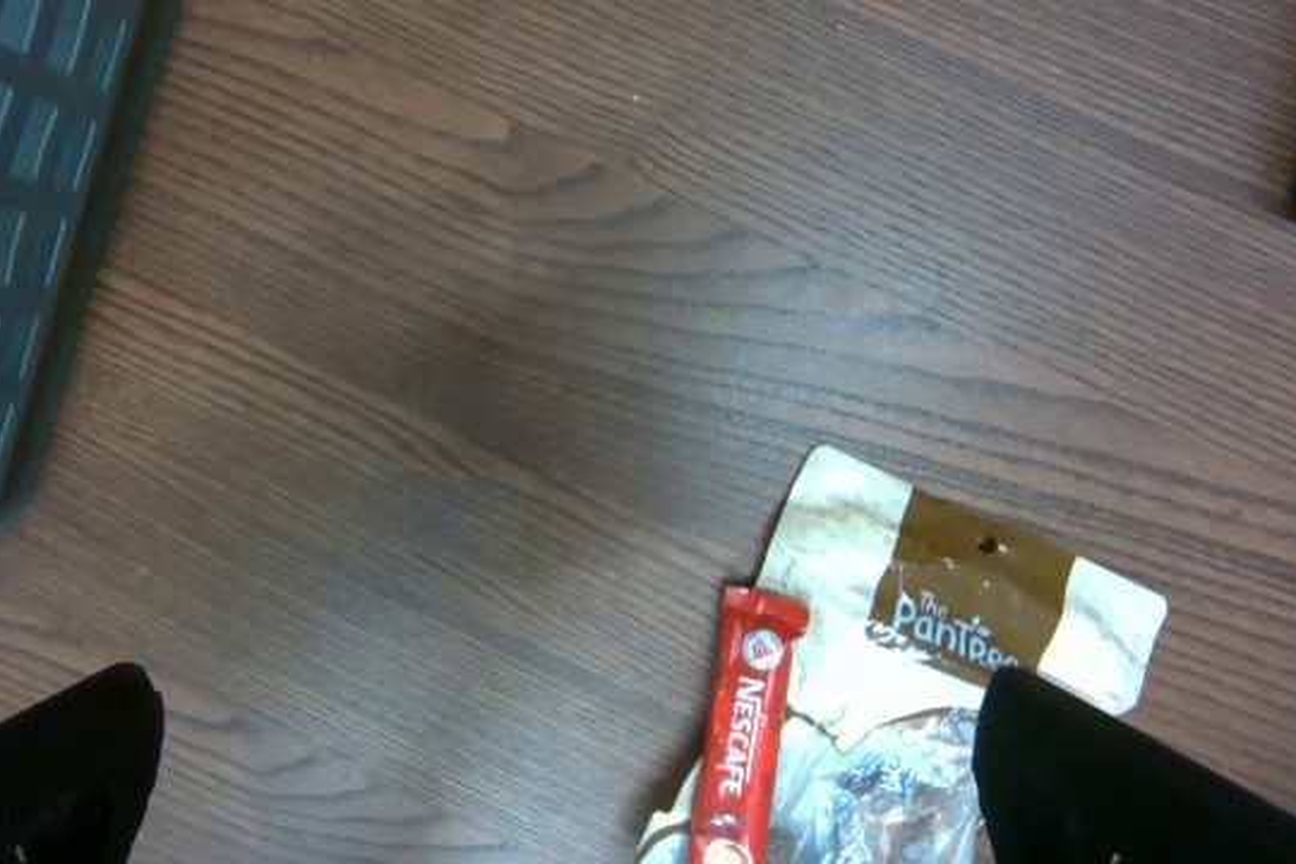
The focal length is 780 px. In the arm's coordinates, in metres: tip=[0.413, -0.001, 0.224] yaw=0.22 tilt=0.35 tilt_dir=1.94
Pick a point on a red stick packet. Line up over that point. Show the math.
Red stick packet: pixel (762, 615)
Spot straight below the gripper: (587, 456)
Offset right in the picture ≈ 0.070 m
Offset up in the picture ≈ -0.060 m
Picture right, in the arm's axes = (cos(yaw), sin(yaw)) = (cos(0.22), sin(0.22)) = (0.976, 0.218)
Picture up, in the arm's axes = (-sin(yaw), cos(yaw)) = (-0.218, 0.976)
Move = offset right × picture right + offset up × picture up = 0.070 × (0.976, 0.218) + (-0.060) × (-0.218, 0.976) = (0.081, -0.043) m
Target = tip + move = (0.413, -0.001) + (0.081, -0.043) = (0.494, -0.044) m
Distance to move = √(0.081² + (-0.043)²) = 0.092 m
Lined up already (within 0.02 m)? 0.092 ≥ 0.02, so no
